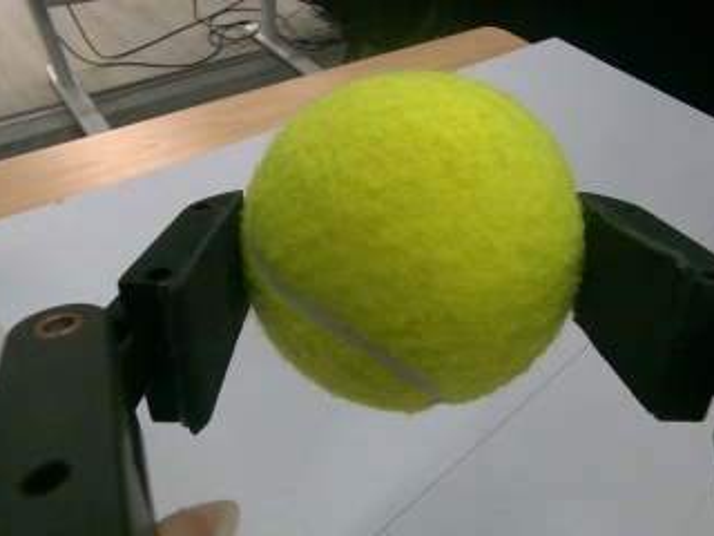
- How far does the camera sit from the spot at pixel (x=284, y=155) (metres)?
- Roughly 0.075 metres.
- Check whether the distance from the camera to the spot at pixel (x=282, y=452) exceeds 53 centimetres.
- No
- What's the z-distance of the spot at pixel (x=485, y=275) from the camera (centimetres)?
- The camera is 6.6 centimetres from the spot at pixel (x=485, y=275).
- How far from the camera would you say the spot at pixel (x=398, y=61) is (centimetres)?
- Looks like 58.4 centimetres.
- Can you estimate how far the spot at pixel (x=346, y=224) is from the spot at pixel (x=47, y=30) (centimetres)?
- Roughly 188.7 centimetres.
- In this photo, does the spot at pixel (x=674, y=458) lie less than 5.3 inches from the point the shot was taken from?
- No
